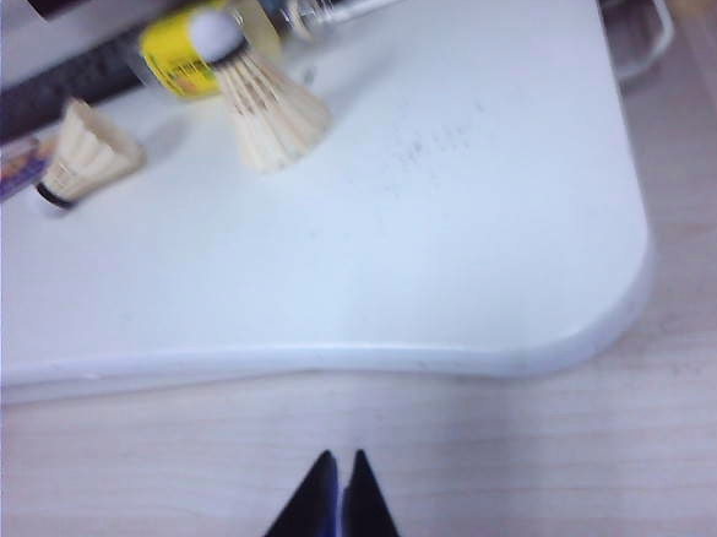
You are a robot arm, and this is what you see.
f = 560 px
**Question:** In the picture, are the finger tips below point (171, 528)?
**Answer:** No.

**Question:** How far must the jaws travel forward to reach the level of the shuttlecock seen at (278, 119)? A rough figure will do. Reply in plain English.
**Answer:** Still 0.24 m.

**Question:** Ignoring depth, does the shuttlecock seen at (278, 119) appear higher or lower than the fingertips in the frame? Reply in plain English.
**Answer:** The shuttlecock seen at (278, 119) is higher in the frame.

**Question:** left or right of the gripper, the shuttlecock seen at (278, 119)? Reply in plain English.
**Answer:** Left, as far as I can tell.

